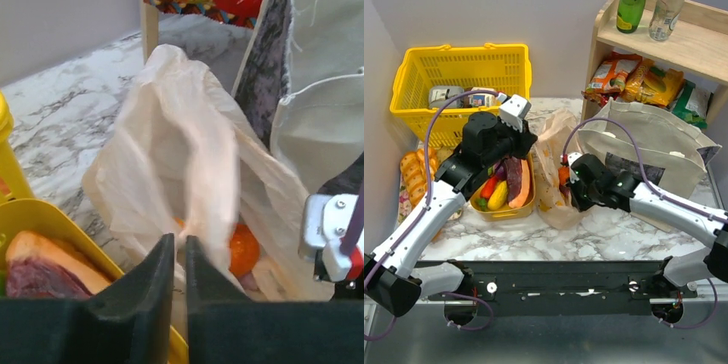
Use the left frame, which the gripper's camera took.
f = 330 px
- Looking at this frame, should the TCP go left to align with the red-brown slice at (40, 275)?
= Yes
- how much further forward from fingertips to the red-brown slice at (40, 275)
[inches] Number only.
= 3.2
